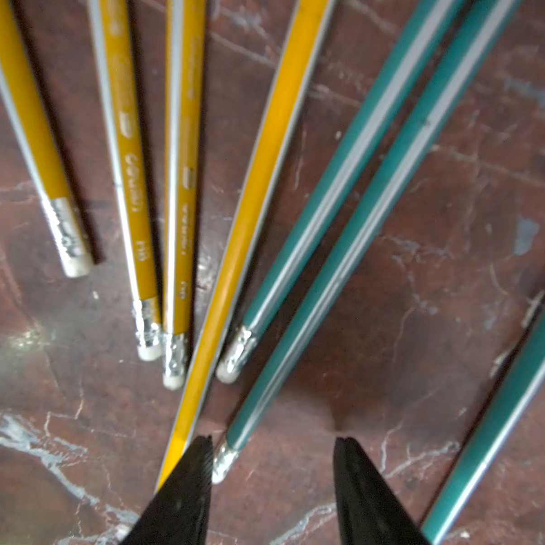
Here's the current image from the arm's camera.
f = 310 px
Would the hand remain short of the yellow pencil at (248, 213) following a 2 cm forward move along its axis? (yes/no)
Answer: no
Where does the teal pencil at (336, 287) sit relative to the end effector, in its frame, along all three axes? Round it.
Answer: right: 2 cm / up: 5 cm / forward: 1 cm
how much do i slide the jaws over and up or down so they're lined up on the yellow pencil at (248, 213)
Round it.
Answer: left: 1 cm / up: 7 cm
